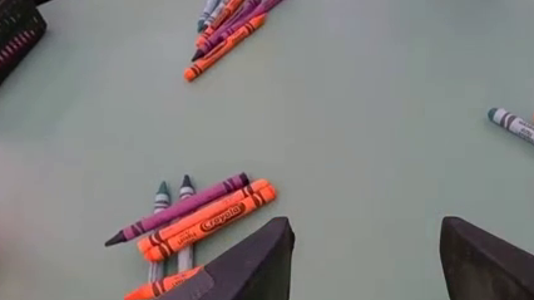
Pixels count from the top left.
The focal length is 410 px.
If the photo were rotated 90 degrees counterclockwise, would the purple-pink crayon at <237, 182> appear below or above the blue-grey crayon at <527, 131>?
Below.
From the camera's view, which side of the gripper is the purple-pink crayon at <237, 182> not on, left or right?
Right.
